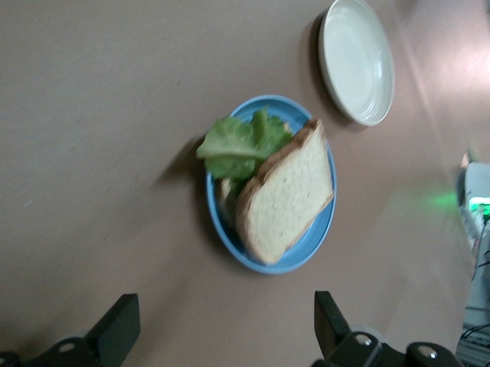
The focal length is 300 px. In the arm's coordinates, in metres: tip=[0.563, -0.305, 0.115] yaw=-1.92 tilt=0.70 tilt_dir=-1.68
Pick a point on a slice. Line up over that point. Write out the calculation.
Slice: pixel (279, 202)
Going straight down, the gripper lands at: (145, 264)
Gap right in the image ≈ 0.121 m
Gap up in the image ≈ 0.054 m
Image right, in the arm's axes = (cos(yaw), sin(yaw)) = (cos(-1.92), sin(-1.92)) = (-0.342, -0.940)
Image up, in the arm's axes = (-sin(yaw), cos(yaw)) = (0.940, -0.342)
Move = gap right × image right + gap up × image up = 0.121 × (-0.342, -0.940) + 0.054 × (0.940, -0.342) = (0.009, -0.132) m
Goal = tip + move = (0.563, -0.305) + (0.009, -0.132) = (0.572, -0.437) m
Distance to move = √(0.009² + (-0.132)²) = 0.132 m
Lined up to begin with (within 0.02 m)? 0.132 ≥ 0.02, so no
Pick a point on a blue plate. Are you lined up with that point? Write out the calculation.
Blue plate: pixel (283, 107)
Going straight down, the gripper lands at: (145, 264)
Gap right in the image ≈ 0.163 m
Gap up in the image ≈ 0.171 m
Image right, in the arm's axes = (cos(yaw), sin(yaw)) = (cos(-1.92), sin(-1.92)) = (-0.342, -0.940)
Image up, in the arm's axes = (-sin(yaw), cos(yaw)) = (0.940, -0.342)
Move = gap right × image right + gap up × image up = 0.163 × (-0.342, -0.940) + 0.171 × (0.940, -0.342) = (0.105, -0.212) m
Goal = tip + move = (0.563, -0.305) + (0.105, -0.212) = (0.668, -0.517) m
Distance to move = √(0.105² + (-0.212)²) = 0.237 m
Lined up (within 0.02 m)? 0.237 ≥ 0.02, so no
